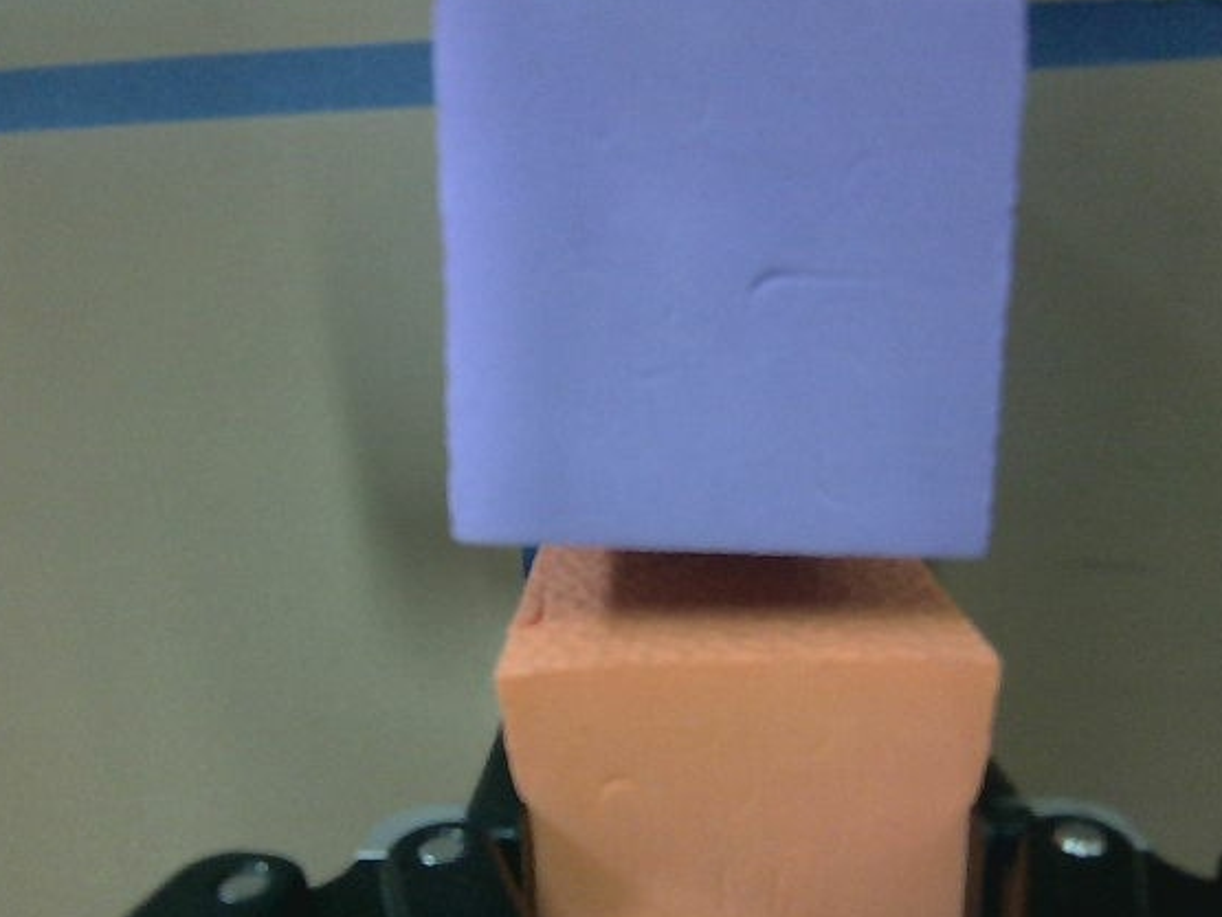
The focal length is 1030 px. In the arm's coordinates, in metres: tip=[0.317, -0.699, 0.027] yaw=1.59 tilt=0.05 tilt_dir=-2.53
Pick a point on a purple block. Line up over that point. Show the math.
Purple block: pixel (728, 260)
Where the gripper would land: (731, 747)
Error right in the picture: about -0.001 m
Error up in the picture: about 0.071 m
Picture right, in the arm's axes = (cos(yaw), sin(yaw)) = (cos(1.59), sin(1.59)) = (-0.019, 1.000)
Picture up, in the arm's axes = (-sin(yaw), cos(yaw)) = (-1.000, -0.019)
Move = error right * picture right + error up * picture up = -0.001 * (-0.019, 1.000) + 0.071 * (-1.000, -0.019) = (-0.071, -0.002) m
New position = tip + move = (0.317, -0.699) + (-0.071, -0.002) = (0.246, -0.701) m
Distance to move = sqrt((-0.071)^2 + (-0.002)^2) = 0.071 m
Lined up before the move (within 0.02 m)? 0.071 >= 0.02, so no
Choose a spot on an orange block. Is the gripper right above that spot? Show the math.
Orange block: pixel (750, 788)
Where the gripper would land: (731, 747)
Error right in the picture: about 0.001 m
Error up in the picture: about 0.011 m, after correcting for the viewing angle (in raw pixels, the point is below the landing spot)
Picture right, in the arm's axes = (cos(yaw), sin(yaw)) = (cos(1.59), sin(1.59)) = (-0.019, 1.000)
Picture up, in the arm's axes = (-sin(yaw), cos(yaw)) = (-1.000, -0.019)
Move = error right * picture right + error up * picture up = 0.001 * (-0.019, 1.000) + 0.011 * (-1.000, -0.019) = (-0.011, 0.001) m
New position = tip + move = (0.317, -0.699) + (-0.011, 0.001) = (0.306, -0.698) m
Distance to move = sqrt((-0.011)^2 + 0.001^2) = 0.011 m
Lined up (within 0.02 m)? 0.011 < 0.02, so yes
